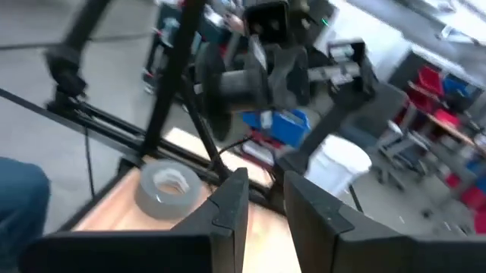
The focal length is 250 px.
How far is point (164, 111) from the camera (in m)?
0.58
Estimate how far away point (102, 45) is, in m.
3.01
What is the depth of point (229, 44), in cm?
232.3
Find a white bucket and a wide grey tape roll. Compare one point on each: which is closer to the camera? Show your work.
White bucket: pixel (339, 161), depth ≈ 172.0 cm
Wide grey tape roll: pixel (164, 205), depth ≈ 48.0 cm
Compare the depths: 48.0 < 172.0
Answer: wide grey tape roll
